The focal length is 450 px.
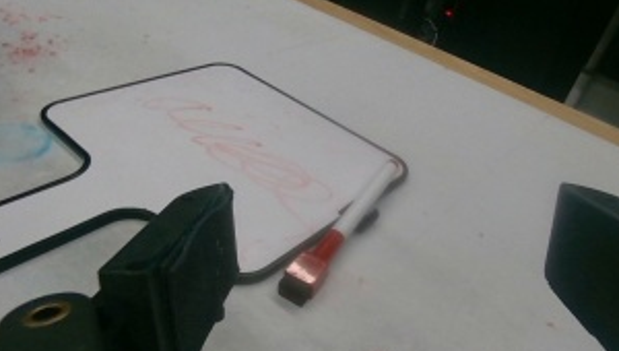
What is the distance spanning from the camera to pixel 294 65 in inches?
17.02

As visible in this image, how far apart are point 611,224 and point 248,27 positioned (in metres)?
0.46

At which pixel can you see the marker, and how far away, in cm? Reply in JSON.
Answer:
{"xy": [343, 232], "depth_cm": 24.3}

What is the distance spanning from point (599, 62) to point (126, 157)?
1.65m

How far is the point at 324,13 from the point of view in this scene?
56.9 cm

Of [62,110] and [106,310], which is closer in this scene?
[106,310]

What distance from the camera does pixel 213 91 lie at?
36.1cm

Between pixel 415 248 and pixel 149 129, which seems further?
pixel 149 129

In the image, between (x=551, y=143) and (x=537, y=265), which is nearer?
(x=537, y=265)

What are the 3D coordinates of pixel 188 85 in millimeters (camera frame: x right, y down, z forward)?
(-93, -69, 364)

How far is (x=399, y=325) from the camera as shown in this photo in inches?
8.16

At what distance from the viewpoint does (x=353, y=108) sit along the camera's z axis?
0.38 meters

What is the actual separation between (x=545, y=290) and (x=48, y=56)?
1.301 feet

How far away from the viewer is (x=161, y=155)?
28.6 centimetres

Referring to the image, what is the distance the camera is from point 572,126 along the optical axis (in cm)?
40.6

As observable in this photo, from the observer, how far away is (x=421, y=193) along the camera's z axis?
11.63 inches

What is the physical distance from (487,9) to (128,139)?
1805 millimetres

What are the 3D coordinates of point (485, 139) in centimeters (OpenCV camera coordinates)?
(14.9, -3.1, 36.7)
